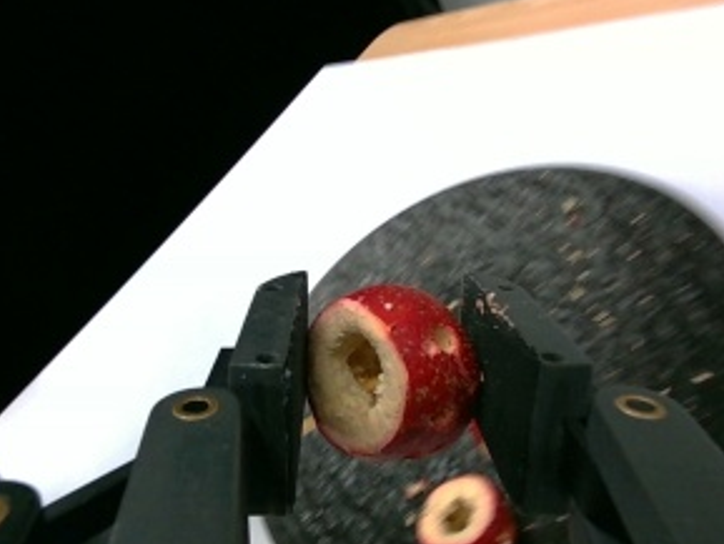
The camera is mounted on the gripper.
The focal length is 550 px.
Find a cored red fruit and give the pixel.

(394,367)

